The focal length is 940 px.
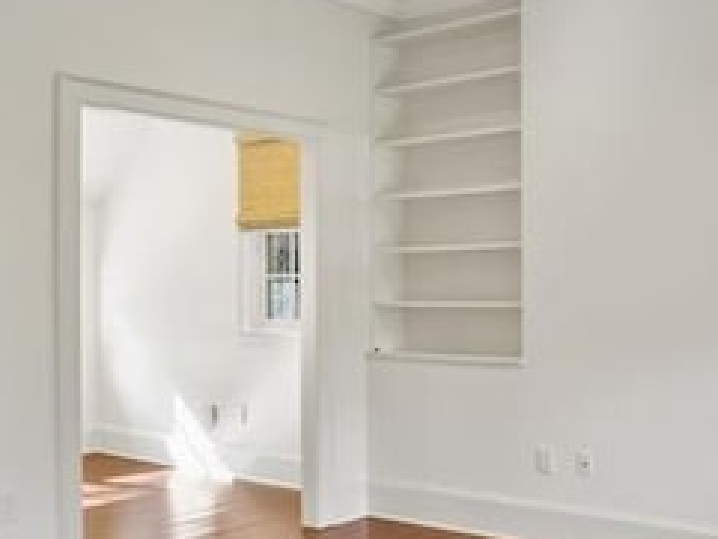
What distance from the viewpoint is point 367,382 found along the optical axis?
548 cm

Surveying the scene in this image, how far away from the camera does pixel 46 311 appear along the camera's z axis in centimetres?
416

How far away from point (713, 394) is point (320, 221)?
2362mm

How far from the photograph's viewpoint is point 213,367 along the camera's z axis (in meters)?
6.99

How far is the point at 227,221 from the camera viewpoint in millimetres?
7006

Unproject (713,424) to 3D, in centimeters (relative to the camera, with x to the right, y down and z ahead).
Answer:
(158, 69, 397)

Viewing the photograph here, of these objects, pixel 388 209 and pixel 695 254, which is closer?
pixel 695 254

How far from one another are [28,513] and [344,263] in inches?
81.8

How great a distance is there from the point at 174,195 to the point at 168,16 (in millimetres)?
2940

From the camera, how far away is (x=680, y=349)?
4094mm

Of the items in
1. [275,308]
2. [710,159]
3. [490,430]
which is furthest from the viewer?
[275,308]

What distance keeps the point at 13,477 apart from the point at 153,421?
3465 millimetres

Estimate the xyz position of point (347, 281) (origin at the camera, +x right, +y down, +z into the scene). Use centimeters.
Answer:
(-4, 7, 539)

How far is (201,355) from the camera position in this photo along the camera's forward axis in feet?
23.3

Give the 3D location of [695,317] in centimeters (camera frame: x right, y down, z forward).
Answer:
(152, 21, 404)

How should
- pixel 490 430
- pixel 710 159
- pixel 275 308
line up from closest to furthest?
pixel 710 159 → pixel 490 430 → pixel 275 308

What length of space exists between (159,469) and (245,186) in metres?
2.20

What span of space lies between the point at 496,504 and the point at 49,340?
2280 mm

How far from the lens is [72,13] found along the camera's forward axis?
425 centimetres

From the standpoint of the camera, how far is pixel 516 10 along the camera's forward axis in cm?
499

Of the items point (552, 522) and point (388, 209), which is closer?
point (552, 522)

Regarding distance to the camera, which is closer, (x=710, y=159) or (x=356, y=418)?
(x=710, y=159)

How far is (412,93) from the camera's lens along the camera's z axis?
221 inches
